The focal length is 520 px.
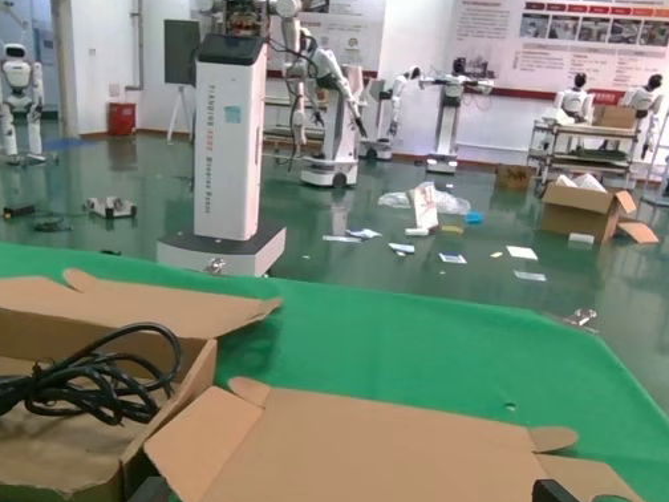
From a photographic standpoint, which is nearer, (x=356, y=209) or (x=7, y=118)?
(x=356, y=209)

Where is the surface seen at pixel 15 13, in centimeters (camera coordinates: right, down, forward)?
(-346.3, -257.2, 554.9)

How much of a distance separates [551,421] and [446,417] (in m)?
0.108

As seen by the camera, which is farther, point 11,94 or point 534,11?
point 534,11

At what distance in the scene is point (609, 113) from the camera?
6.095m

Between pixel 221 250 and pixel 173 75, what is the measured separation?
5.149m

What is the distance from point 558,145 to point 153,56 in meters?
5.342

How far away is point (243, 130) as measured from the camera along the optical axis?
2.525 metres

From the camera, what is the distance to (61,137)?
657.0cm

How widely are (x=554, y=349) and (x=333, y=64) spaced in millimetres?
4983

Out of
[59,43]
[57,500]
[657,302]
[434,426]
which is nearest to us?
[57,500]

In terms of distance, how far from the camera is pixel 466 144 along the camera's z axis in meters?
7.057

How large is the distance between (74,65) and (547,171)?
5.760 metres

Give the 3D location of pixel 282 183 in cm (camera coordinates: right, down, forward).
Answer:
(-57.9, -73.0, 572.7)

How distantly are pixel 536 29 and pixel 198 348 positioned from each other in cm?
729.8

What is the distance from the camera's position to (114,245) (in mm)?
3360

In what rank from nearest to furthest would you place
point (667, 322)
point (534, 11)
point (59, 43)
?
point (667, 322)
point (59, 43)
point (534, 11)

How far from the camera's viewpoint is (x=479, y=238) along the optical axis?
4250 millimetres

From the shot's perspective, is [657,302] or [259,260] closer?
[259,260]

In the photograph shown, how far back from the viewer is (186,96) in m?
7.087

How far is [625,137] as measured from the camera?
5.869 m

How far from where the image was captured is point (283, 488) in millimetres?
329

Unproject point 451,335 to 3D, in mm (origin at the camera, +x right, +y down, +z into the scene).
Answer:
(149, 108, 667)
